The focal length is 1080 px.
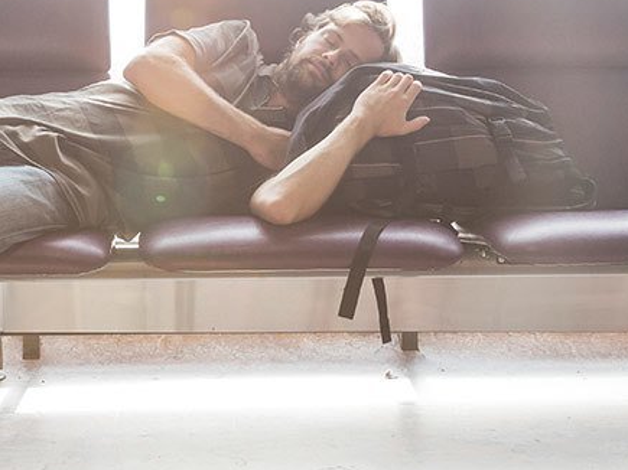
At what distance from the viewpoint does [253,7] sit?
2.22 m

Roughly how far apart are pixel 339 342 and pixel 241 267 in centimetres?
113

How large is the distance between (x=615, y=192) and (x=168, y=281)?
997 mm

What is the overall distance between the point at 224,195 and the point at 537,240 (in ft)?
1.70

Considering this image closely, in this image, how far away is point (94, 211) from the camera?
1708mm

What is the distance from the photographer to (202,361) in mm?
2438

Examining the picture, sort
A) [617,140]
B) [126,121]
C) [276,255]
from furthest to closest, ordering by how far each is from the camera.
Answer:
1. [617,140]
2. [126,121]
3. [276,255]

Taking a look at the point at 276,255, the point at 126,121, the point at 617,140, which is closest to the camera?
the point at 276,255

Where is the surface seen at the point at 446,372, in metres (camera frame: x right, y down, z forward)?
(0.28, 0.30, 2.38)

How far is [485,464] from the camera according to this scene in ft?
5.58

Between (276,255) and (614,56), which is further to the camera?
(614,56)

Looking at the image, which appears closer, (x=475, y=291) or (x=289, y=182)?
(x=289, y=182)

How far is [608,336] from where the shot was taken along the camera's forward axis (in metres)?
2.77

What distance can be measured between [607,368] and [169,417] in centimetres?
103

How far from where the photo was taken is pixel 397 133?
1.78m

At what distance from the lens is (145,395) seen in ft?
6.92

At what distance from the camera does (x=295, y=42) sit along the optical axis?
213 centimetres

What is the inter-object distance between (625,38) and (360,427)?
1025mm

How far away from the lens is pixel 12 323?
2.50 metres

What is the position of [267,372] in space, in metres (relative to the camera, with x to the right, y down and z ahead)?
(-0.10, 0.30, 2.34)

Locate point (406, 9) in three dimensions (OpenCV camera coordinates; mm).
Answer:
(222, -555, 2725)

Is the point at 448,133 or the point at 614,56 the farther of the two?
the point at 614,56

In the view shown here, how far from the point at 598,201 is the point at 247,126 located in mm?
792
